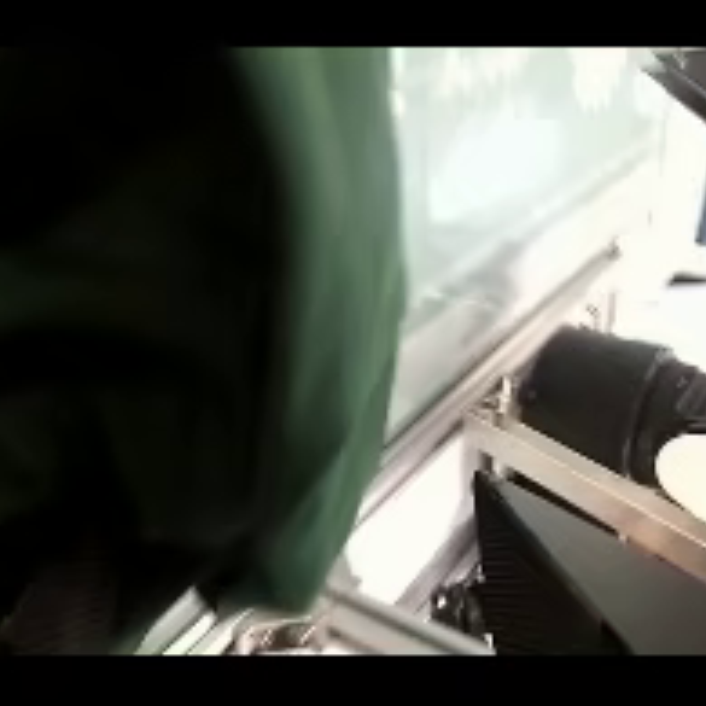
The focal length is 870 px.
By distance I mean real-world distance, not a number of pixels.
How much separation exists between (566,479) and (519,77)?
0.713 ft

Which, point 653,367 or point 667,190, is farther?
point 667,190

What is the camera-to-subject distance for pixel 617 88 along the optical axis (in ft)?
2.021

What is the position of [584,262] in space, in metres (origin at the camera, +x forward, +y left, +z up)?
(0.648, -0.170, 0.067)

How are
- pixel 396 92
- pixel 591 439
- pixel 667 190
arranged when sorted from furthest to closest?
pixel 667 190 > pixel 591 439 > pixel 396 92

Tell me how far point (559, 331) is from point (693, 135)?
0.345 meters

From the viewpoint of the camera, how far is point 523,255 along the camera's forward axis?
54.5 cm

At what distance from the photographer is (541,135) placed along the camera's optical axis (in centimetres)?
52.4

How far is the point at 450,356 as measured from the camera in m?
0.487

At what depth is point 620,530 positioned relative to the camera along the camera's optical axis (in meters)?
0.441

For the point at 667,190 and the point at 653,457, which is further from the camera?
the point at 667,190

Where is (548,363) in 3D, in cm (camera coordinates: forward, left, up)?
(56.0, -12.4, -0.7)

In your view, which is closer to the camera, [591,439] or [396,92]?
[396,92]

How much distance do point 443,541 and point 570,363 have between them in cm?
13.6

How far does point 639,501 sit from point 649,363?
114 millimetres

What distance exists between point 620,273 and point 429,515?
326 mm

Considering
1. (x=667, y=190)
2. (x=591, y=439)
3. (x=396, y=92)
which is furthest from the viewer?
(x=667, y=190)

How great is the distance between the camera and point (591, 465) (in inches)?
18.09

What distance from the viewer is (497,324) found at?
1.751 feet

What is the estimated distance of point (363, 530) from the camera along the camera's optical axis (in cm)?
43.9

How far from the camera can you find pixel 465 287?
1.586 feet

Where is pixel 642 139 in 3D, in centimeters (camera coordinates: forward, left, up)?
(69.5, -22.6, 16.7)

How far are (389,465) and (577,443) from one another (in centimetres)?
14.2
